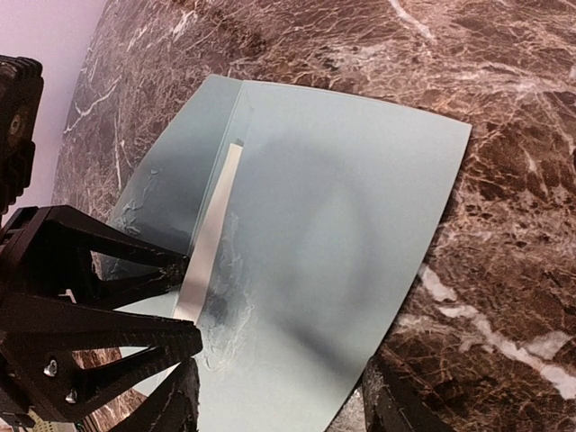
Prompt: hand lined up w/ the pale teal envelope to within 1 inch? Yes or no?
Response: No.

Prompt: tcp to the pale teal envelope along the approach axis, how far
Use a full sentence.
Response: The axial distance from the jaws to the pale teal envelope is 1.6 inches.

